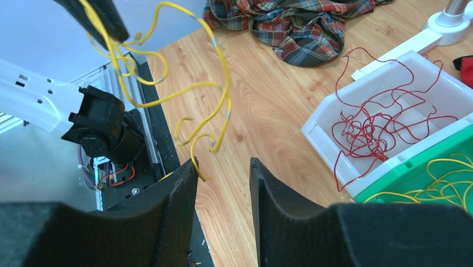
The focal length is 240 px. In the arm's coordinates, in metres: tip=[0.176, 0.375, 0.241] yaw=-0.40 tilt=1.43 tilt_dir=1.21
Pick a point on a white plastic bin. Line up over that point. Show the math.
White plastic bin: pixel (449, 95)
Spot straight below the gripper: (268, 228)
Gap right in the image ~ 0.244 m
Gap up in the image ~ 0.136 m
Image right, in the arm's axes = (cos(yaw), sin(yaw)) = (cos(-0.40), sin(-0.40)) = (0.921, -0.389)
Image up, in the arm's axes = (-sin(yaw), cos(yaw)) = (0.389, 0.921)
Move = gap right * image right + gap up * image up = 0.244 * (0.921, -0.389) + 0.136 * (0.389, 0.921) = (0.278, 0.030) m
New position = tip + move = (0.176, 0.375) + (0.278, 0.030) = (0.454, 0.405) m
Length of the move = sqrt(0.278**2 + 0.030**2) = 0.280 m
Already lined up (within 0.02 m)? 0.280 >= 0.02, so no
